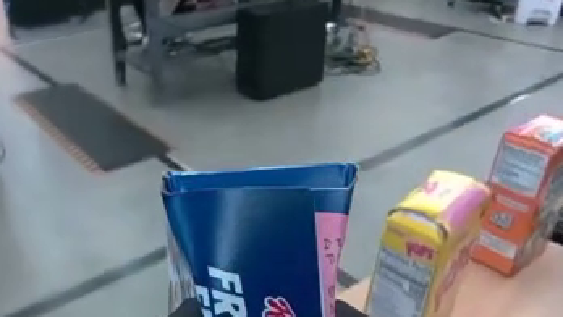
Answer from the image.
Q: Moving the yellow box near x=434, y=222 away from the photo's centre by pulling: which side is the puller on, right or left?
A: Right.
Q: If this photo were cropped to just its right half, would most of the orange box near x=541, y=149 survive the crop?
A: Yes.
